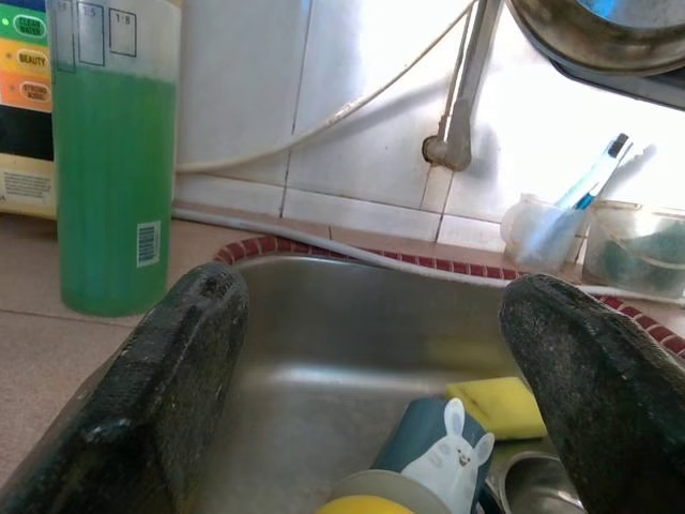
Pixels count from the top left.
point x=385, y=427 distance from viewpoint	422mm.
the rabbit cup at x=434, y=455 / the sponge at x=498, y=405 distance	173mm.
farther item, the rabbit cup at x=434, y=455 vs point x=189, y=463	The rabbit cup at x=434, y=455.
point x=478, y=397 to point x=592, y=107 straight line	345mm.
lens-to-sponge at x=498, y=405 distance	449mm.
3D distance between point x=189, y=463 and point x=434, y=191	460mm.
